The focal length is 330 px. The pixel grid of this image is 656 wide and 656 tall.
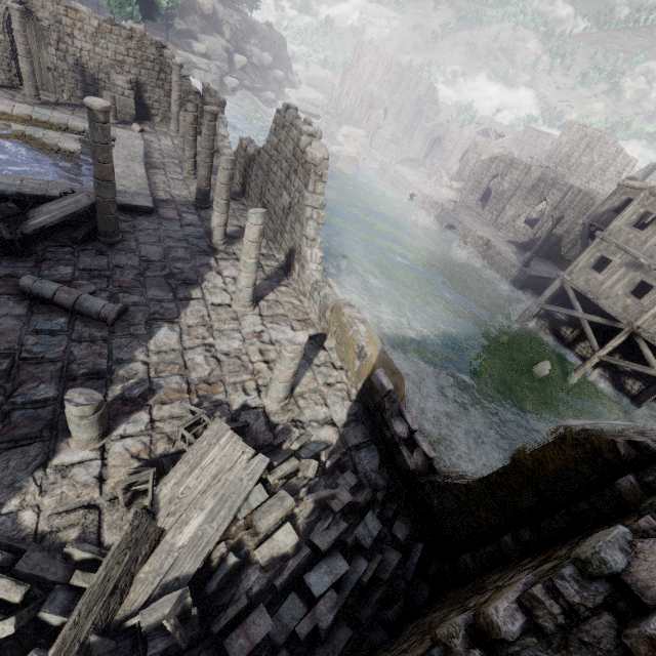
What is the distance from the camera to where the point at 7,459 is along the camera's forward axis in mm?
5645

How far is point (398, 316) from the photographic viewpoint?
65.4 feet

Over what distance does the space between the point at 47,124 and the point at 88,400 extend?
58.5ft

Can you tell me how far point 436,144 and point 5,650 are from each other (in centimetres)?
6692

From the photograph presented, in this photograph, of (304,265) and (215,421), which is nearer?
(215,421)

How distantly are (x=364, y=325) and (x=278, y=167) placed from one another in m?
8.14

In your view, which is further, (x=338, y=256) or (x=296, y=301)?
(x=338, y=256)

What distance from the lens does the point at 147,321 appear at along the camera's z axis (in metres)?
8.98

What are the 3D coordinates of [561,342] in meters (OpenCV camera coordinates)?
(16.07, 1.02, 22.61)

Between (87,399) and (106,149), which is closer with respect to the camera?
(87,399)

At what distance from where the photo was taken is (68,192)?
11227 millimetres

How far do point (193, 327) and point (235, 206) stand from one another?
8907 millimetres

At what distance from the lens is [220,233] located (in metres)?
12.2

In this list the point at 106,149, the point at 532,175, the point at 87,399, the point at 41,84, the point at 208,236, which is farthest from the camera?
the point at 532,175

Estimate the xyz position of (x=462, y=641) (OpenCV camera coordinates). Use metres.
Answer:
(1.31, 3.04, 3.19)

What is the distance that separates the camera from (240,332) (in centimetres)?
982

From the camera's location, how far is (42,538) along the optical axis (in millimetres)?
5059

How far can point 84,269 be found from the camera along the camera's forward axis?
9617 millimetres

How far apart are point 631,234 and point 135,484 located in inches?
965

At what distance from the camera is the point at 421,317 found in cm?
2081

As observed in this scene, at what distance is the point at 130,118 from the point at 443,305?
23976mm

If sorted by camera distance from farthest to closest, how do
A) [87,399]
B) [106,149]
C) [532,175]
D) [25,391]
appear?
[532,175]
[106,149]
[25,391]
[87,399]

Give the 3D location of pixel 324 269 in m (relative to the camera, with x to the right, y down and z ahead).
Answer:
(-0.23, -3.76, 20.94)
